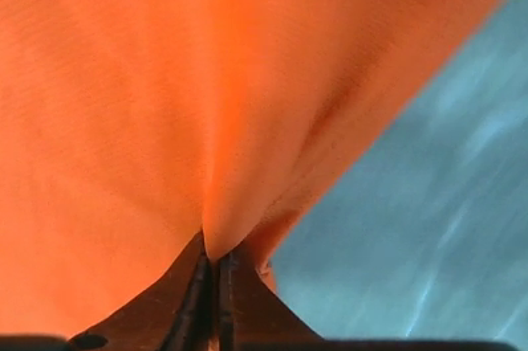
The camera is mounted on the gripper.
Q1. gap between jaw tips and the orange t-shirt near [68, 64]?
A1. 2.5 inches

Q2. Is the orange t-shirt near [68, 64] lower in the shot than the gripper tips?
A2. no

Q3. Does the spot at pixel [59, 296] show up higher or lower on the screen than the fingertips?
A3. lower

